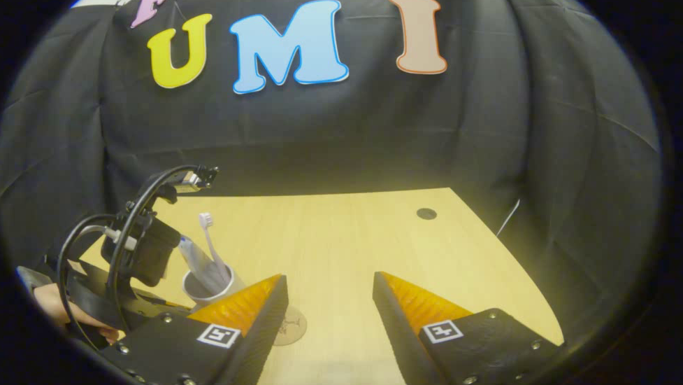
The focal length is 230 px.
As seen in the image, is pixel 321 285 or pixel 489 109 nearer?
pixel 321 285

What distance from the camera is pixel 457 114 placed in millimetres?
542

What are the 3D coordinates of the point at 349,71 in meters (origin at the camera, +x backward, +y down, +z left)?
(-0.510, -0.359, -0.027)

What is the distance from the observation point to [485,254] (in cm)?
39.7

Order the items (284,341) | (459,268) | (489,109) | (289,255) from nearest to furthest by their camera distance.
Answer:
(284,341), (459,268), (289,255), (489,109)

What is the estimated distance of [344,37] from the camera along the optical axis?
1.504 feet

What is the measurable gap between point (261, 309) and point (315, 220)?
0.47 m

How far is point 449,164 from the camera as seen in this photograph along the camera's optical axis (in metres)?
0.63

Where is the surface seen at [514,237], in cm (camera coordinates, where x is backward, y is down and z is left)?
(-57.5, 17.9, -58.6)

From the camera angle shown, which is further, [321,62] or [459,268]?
[321,62]

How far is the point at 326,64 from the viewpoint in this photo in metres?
0.51

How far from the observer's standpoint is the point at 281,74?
1.752 feet

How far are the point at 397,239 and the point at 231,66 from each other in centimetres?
71.8

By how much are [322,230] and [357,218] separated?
100 millimetres

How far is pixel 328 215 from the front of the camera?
58.1 centimetres

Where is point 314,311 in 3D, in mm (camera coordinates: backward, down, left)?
(-312, 217, 39)

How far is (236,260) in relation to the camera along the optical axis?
0.42m

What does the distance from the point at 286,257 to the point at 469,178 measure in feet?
1.90

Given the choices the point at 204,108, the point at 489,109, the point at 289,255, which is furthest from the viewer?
the point at 204,108

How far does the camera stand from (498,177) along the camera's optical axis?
1.927 feet

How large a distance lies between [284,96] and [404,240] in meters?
0.53

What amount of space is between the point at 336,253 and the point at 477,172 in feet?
1.64

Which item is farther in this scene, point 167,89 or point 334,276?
point 167,89
